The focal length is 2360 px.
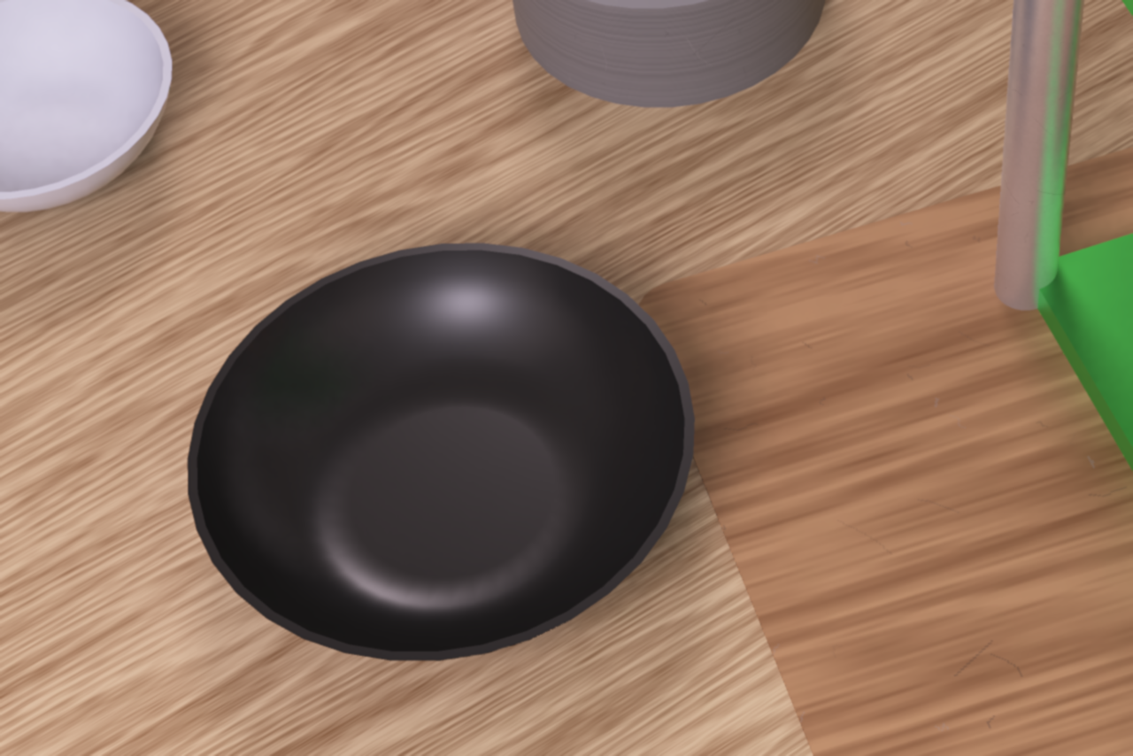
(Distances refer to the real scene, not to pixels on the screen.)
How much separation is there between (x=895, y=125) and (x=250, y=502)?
26.0 cm

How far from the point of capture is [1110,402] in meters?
0.720

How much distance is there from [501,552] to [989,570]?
14.6 cm

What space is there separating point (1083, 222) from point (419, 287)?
219 millimetres

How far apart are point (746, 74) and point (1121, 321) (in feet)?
0.543

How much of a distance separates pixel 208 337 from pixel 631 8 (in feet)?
0.588

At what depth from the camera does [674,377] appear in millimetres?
717

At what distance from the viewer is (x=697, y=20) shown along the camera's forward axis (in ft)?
2.611

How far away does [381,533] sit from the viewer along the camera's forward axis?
72.7 centimetres

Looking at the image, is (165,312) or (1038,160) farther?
(165,312)

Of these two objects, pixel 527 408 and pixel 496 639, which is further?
pixel 527 408

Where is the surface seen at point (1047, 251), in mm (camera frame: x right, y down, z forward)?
(150, -39, 736)

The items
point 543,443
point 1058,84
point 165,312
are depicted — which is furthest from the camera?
point 165,312

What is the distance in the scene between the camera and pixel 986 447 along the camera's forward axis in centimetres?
72.7

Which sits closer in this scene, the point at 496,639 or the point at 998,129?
the point at 496,639

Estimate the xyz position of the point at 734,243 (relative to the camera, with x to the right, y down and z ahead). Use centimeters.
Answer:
(5.6, -4.5, 78.8)

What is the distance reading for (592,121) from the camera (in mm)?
828

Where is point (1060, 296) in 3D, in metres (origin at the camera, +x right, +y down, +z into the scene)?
(0.156, -0.026, 0.746)

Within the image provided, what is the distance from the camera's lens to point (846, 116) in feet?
2.680

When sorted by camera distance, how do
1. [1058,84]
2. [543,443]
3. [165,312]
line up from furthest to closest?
1. [165,312]
2. [543,443]
3. [1058,84]

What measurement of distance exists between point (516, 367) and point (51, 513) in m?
0.155

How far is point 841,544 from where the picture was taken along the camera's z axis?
27.98 inches

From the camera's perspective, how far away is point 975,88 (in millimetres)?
819
